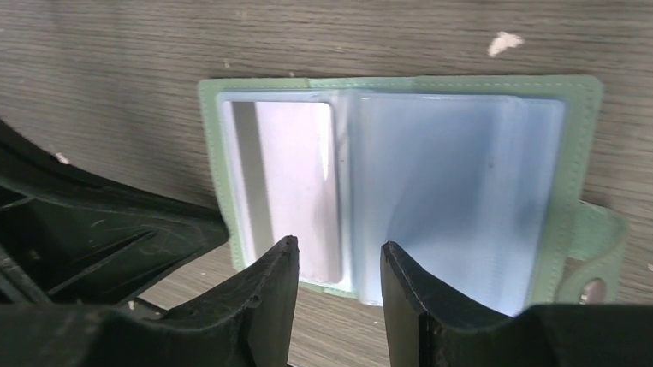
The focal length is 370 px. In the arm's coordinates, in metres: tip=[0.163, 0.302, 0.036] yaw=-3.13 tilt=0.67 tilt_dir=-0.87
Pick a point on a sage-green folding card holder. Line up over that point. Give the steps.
Sage-green folding card holder: pixel (574, 269)
Where the gripper would land: (361, 227)
Error right in the picture: about 0.085 m
Error up in the picture: about -0.002 m
Picture right, in the arm's axes = (cos(yaw), sin(yaw)) = (cos(-3.13), sin(-3.13)) = (-1.000, -0.012)
Picture up, in the arm's axes = (-sin(yaw), cos(yaw)) = (0.012, -1.000)
Move = error right * picture right + error up * picture up = 0.085 * (-1.000, -0.012) + (-0.002) * (0.012, -1.000) = (-0.085, 0.001) m
Target = tip + move = (0.163, 0.302) + (-0.085, 0.001) = (0.078, 0.303) m
Distance to move = sqrt((-0.085)^2 + 0.001^2) = 0.085 m
Lined up to begin with (within 0.02 m)? 0.085 >= 0.02, so no
